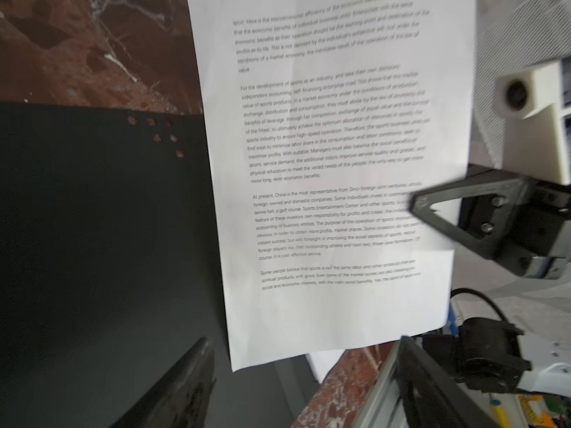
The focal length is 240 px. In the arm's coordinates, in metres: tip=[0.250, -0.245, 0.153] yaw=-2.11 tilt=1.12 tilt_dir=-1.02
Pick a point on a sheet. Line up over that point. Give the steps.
Sheet: at (338, 85)
Spot straight below the gripper: (174, 347)
Offset right in the picture ≈ 0.028 m
Offset up in the picture ≈ 0.162 m
Picture right, in the arm's axes = (cos(yaw), sin(yaw)) = (cos(-2.11), sin(-2.11)) = (-0.513, -0.858)
Picture up, in the arm's axes = (-sin(yaw), cos(yaw)) = (0.858, -0.513)
Move = offset right · picture right + offset up · picture up = 0.028 · (-0.513, -0.858) + 0.162 · (0.858, -0.513) = (0.125, -0.107) m
New position = tip + move = (0.250, -0.245) + (0.125, -0.107) = (0.375, -0.352) m
Length of the move = √(0.125² + (-0.107)²) = 0.165 m
Lined up before moving (within 0.02 m)? 0.165 ≥ 0.02, so no
